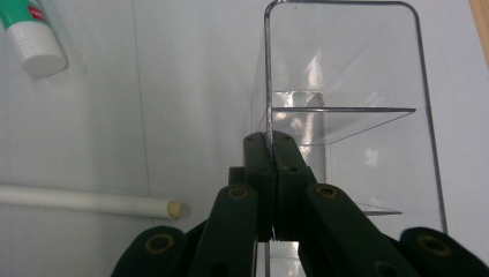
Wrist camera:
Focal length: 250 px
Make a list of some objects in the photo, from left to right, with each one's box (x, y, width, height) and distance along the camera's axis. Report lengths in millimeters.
- white stick: [0, 185, 180, 34]; 162 mm
- green and white glue stick: [0, 0, 67, 76]; 161 mm

